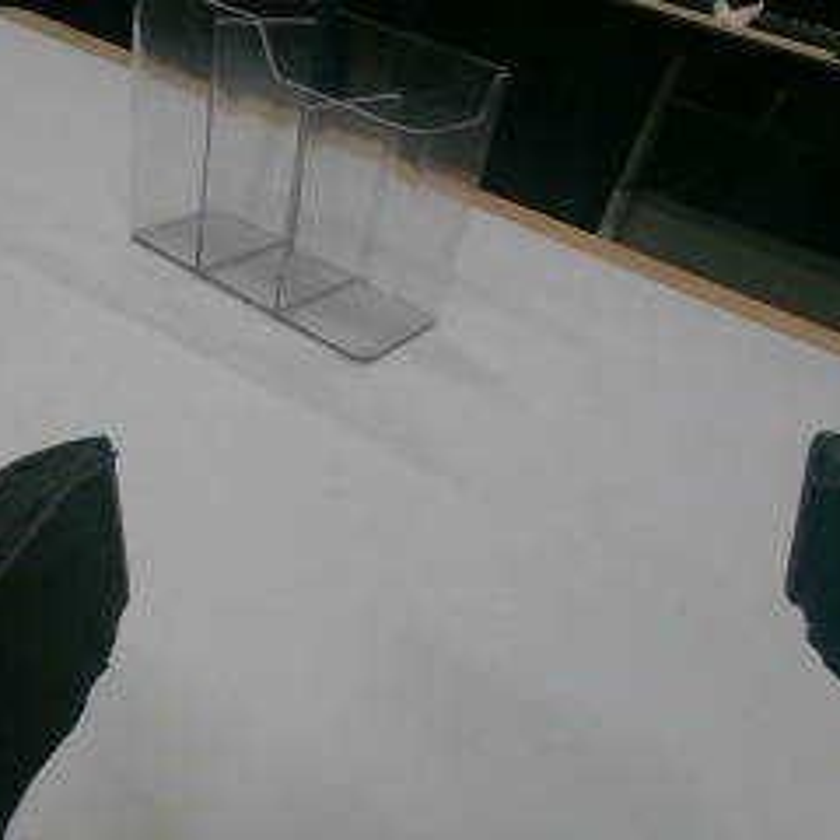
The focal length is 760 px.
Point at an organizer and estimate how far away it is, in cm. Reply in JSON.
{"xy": [316, 124], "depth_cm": 24.8}
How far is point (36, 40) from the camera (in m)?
0.54
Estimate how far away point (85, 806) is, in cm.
14.0
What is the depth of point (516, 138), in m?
1.98
